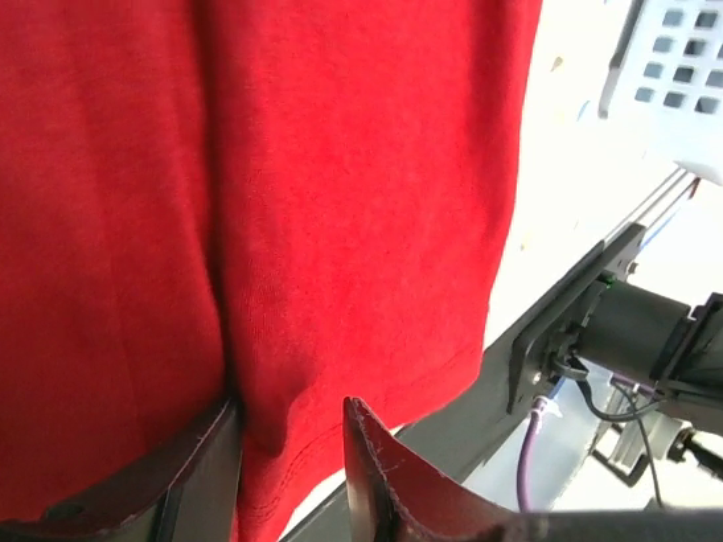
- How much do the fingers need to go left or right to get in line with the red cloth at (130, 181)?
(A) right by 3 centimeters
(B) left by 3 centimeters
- B
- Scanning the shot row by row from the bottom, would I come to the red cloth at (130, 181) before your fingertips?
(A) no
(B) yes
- A
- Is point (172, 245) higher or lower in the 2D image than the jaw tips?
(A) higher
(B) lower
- A
